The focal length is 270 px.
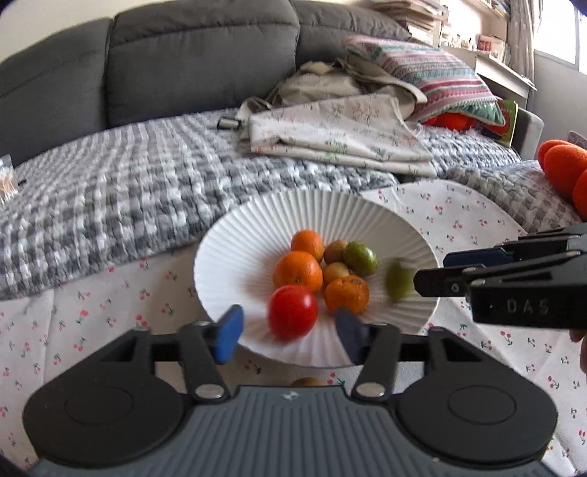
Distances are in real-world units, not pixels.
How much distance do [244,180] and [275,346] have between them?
0.723 ft

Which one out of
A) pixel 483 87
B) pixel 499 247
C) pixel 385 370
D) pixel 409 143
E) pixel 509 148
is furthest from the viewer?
pixel 509 148

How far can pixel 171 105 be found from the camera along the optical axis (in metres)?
0.615

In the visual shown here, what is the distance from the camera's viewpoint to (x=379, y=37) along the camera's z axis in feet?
2.501

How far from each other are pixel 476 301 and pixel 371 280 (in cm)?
14.0

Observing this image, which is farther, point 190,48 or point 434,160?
point 190,48

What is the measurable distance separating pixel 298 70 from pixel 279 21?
19.7cm

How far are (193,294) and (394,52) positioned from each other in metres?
0.696

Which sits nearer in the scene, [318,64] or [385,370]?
[385,370]

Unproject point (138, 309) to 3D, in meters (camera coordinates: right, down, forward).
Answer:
(-0.144, 0.059, 0.225)

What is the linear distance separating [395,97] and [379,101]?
4.7 centimetres

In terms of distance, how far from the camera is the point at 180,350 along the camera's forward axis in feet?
0.258

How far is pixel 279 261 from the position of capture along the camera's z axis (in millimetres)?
228

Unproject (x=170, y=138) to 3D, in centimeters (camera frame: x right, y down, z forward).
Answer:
(-23.1, -21.0, 46.1)

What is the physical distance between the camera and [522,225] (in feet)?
0.980

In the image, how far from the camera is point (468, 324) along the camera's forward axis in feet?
0.705

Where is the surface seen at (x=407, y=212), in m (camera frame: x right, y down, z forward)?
(0.160, -0.047, 0.344)

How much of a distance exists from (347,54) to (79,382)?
83.8cm

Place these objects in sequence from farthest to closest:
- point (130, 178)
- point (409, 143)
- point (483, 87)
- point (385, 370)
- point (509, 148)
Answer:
point (509, 148) > point (483, 87) > point (409, 143) > point (130, 178) > point (385, 370)

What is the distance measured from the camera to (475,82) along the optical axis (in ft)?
1.606

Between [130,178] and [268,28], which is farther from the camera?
[268,28]

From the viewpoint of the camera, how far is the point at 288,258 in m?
0.226

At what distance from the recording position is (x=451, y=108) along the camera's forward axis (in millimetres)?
506
